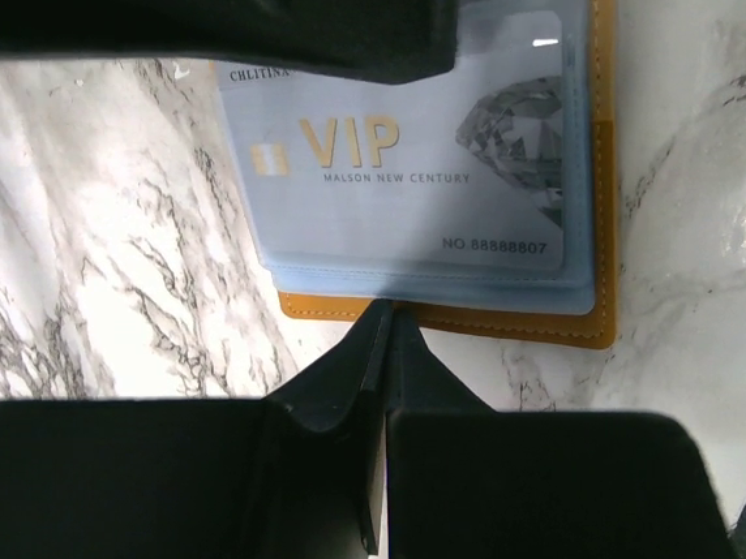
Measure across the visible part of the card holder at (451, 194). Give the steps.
Real size ≈ 9.6 cm
Edges: (232, 146), (613, 141)
Size in the image = √((613 − 232)² + (146 − 141)²) = 381 px
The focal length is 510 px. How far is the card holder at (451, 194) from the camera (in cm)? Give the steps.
Depth = focal length × real size / size in the image = 510 × 9.6 / 381 = 12.9 cm
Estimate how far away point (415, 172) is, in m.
0.12
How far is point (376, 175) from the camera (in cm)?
12.5
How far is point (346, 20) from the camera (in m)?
0.07
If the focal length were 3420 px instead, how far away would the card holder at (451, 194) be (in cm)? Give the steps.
Depth = focal length × real size / size in the image = 3420 × 9.6 / 381 = 86.2 cm
